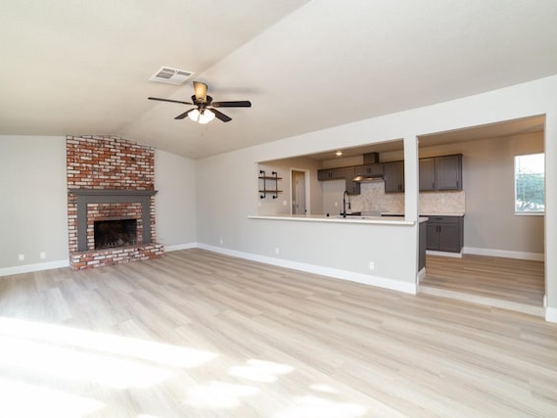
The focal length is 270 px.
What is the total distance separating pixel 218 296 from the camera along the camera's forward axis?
3.81 m

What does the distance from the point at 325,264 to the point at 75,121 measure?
5098 millimetres

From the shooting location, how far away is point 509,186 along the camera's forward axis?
553cm

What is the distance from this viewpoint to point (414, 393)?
6.05 feet

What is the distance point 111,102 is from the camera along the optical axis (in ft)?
13.2

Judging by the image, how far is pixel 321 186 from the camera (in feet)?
27.0

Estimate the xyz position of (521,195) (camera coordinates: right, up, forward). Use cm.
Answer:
(486, 27, 545)

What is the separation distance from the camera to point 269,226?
18.8ft

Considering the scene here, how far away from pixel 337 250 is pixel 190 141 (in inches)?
159

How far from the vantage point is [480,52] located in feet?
8.17

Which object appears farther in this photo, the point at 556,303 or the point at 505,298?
the point at 505,298

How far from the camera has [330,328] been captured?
279 centimetres

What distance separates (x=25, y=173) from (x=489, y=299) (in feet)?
26.3

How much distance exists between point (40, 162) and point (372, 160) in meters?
7.32

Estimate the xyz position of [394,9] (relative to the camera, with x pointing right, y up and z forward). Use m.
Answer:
(0.93, 1.60, 2.18)

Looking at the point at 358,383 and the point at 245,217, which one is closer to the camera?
the point at 358,383

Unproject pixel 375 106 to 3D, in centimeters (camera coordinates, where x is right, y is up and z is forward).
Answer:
(131, 139, 367)

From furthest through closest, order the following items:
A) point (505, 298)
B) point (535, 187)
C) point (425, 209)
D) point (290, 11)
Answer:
point (425, 209)
point (535, 187)
point (505, 298)
point (290, 11)

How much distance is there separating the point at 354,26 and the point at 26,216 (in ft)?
21.6

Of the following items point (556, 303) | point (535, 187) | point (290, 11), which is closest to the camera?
point (290, 11)

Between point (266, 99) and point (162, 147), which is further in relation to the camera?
point (162, 147)

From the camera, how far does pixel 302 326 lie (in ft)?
9.34

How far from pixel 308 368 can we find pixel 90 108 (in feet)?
15.4
